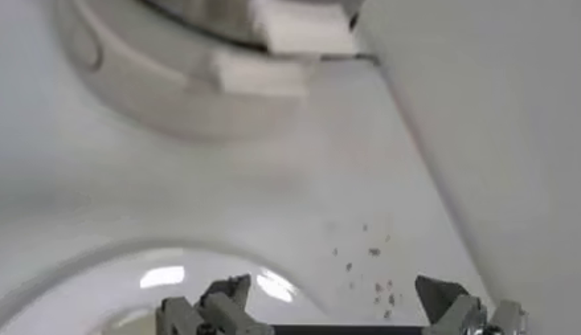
point column 1, row 31 depth from viewpoint	16.8 inches
proximity winner point column 85, row 73 vs point column 486, row 115	point column 85, row 73
point column 111, row 290 or point column 397, row 41 nearer camera	point column 111, row 290
